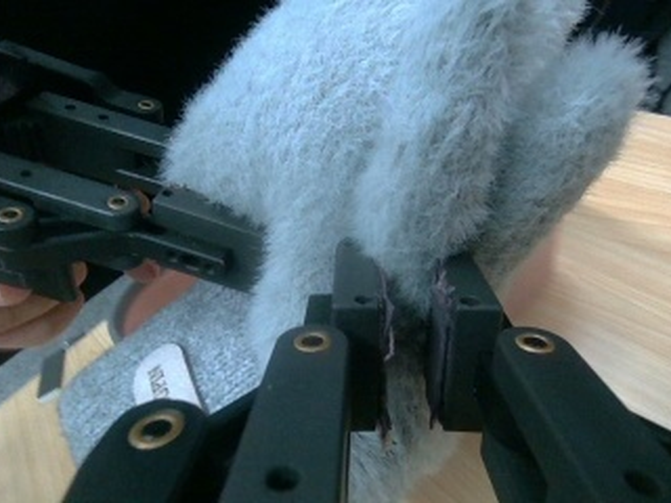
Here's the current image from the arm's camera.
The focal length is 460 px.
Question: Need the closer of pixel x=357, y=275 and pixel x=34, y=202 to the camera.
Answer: pixel x=357, y=275

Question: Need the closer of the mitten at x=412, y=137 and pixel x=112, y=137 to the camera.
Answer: the mitten at x=412, y=137

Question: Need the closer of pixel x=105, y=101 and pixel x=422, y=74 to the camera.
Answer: pixel x=422, y=74

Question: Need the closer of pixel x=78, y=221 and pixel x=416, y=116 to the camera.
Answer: pixel x=416, y=116

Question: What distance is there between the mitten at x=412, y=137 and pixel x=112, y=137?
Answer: 4.0 inches

